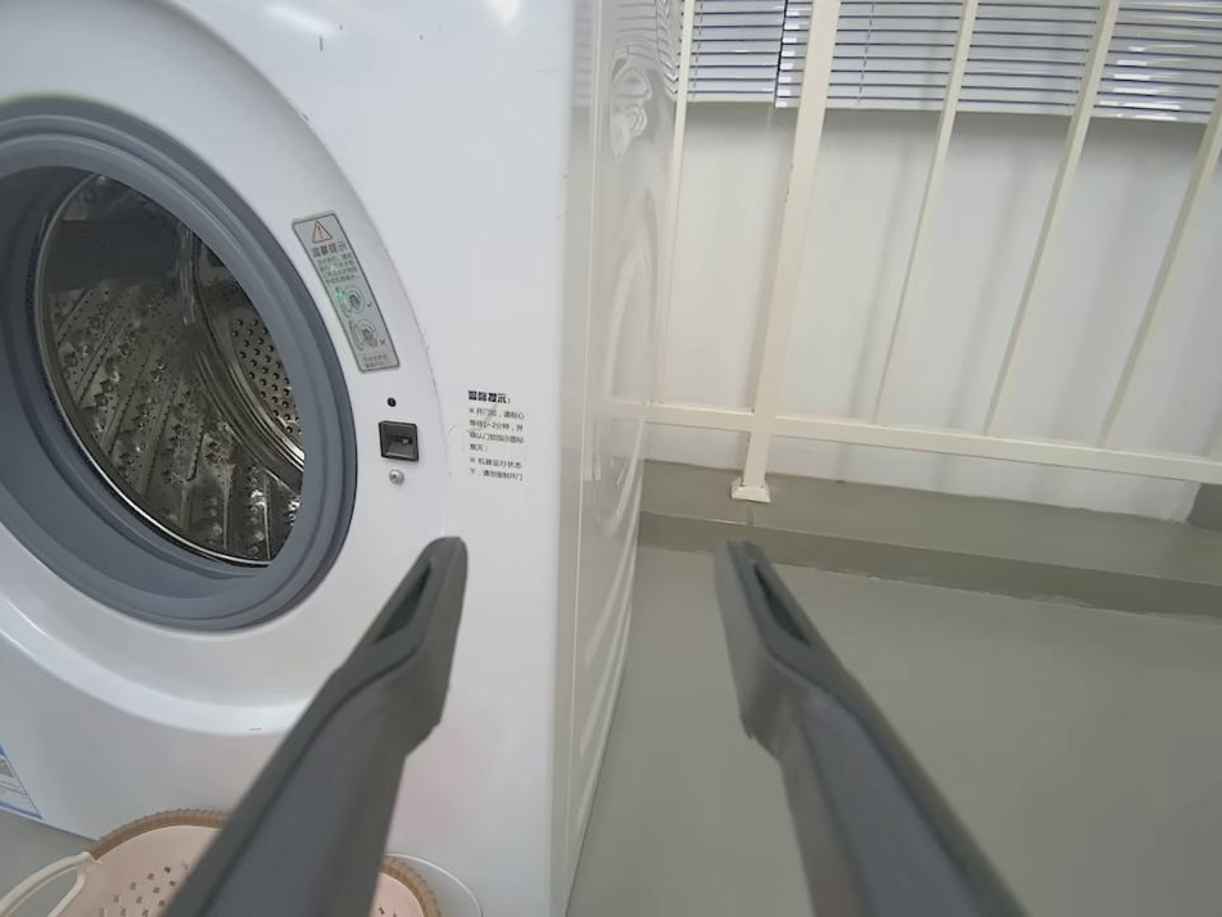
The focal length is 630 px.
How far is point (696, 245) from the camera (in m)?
1.104
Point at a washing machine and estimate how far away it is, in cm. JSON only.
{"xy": [26, 221], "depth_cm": 40.8}
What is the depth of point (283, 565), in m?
0.399
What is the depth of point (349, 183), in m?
0.298
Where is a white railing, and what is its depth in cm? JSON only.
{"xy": [761, 424], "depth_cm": 110.0}
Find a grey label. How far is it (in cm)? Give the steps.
Pixel: (322, 238)
Opposite edges: (313, 217), (383, 368)
Apparent size = sqrt((383 - 313)**2 + (368 - 217)**2) = 166 px
Physical size ~ 8.2 cm
Distance from the camera = focal length * physical size / apparent size = 630 * 8.2 / 166 = 31.1 cm
